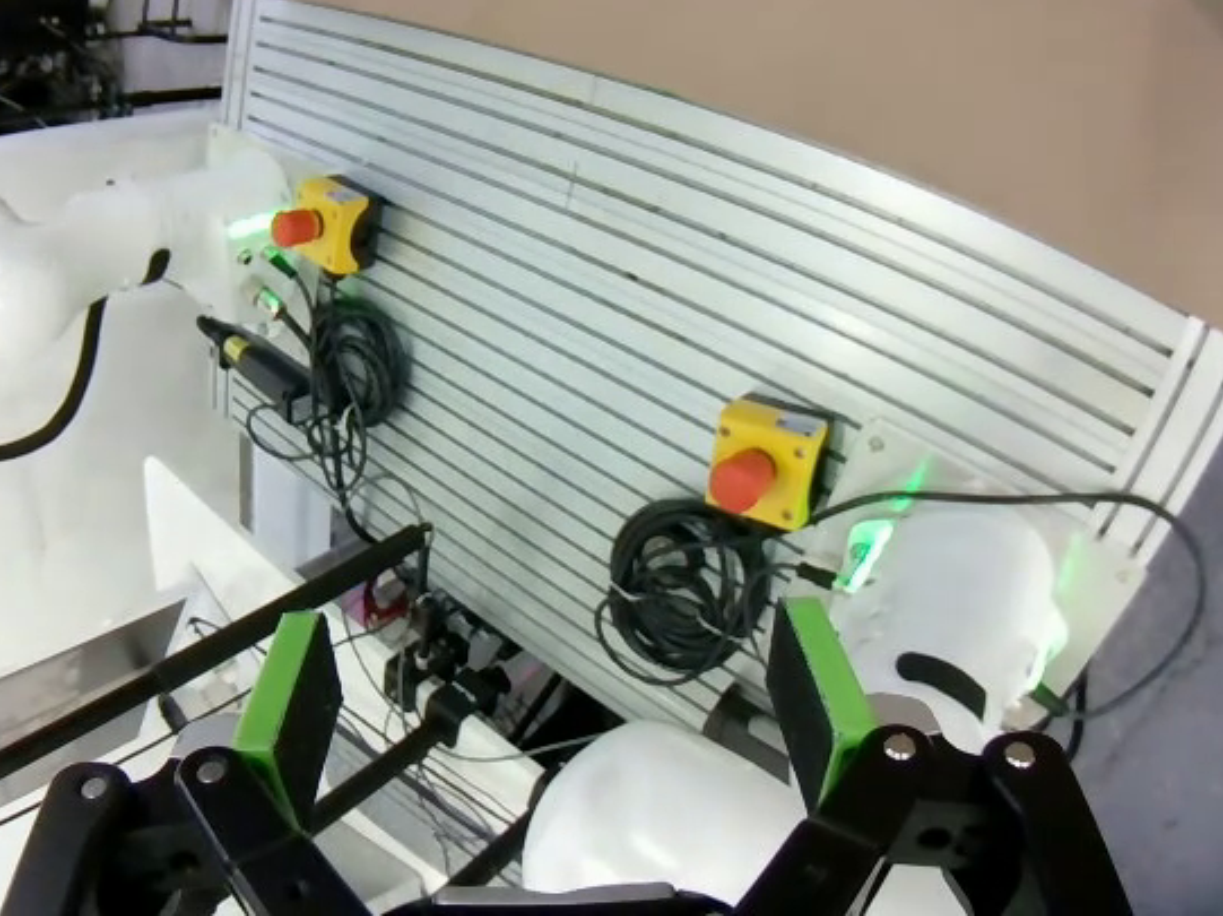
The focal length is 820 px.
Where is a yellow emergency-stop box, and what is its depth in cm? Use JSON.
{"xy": [769, 451], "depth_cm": 56.5}
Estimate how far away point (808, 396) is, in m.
0.597
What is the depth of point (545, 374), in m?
0.747
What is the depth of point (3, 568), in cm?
186.7
